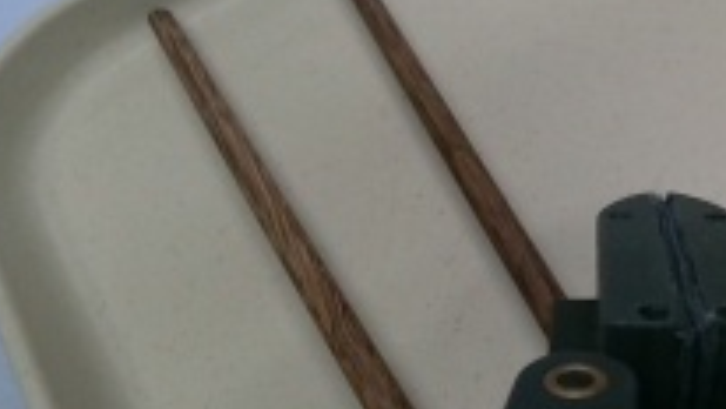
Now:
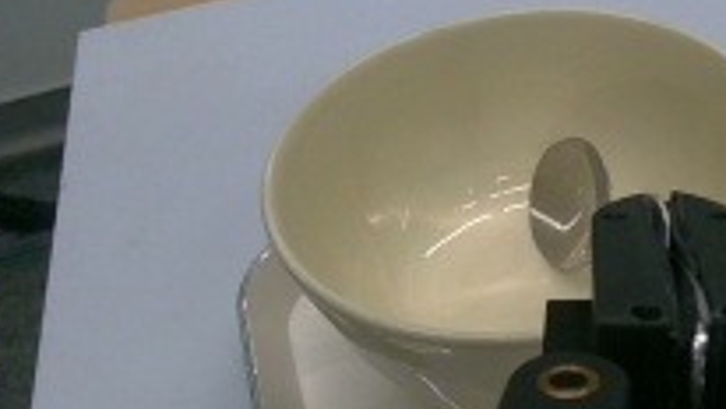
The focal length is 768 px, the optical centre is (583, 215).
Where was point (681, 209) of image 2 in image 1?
on the gripper
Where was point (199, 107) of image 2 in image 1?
out of view
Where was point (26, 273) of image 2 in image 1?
out of view
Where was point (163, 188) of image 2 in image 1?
out of view
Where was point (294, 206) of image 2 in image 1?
out of view
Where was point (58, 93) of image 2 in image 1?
out of view
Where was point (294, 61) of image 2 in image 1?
out of view
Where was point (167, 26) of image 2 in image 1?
out of view
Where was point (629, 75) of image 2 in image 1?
out of view
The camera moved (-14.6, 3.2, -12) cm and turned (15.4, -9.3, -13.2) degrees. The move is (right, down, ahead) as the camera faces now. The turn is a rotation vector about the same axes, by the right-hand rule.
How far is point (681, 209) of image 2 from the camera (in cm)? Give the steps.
In image 1: it moves with the camera, so can't triangulate
Depth by eye ≈ 11.3 cm
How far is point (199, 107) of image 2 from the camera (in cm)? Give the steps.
In image 1: out of view, so can't triangulate
Depth by eye ≈ 31.7 cm
